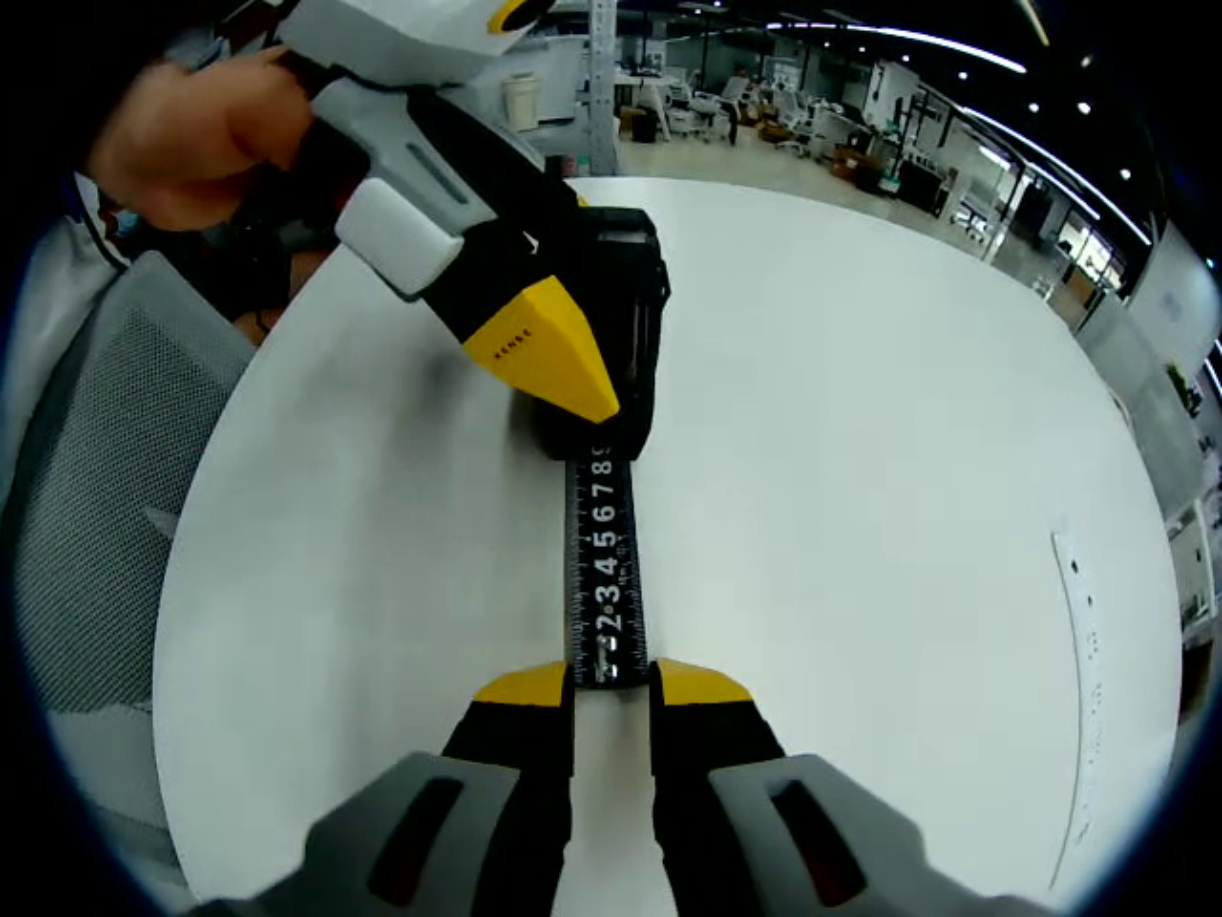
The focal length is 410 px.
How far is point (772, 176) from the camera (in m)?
2.574
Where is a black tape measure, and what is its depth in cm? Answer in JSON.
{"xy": [608, 658], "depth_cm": 11.2}
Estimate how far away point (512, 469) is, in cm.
16.4
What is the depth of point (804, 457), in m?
0.170
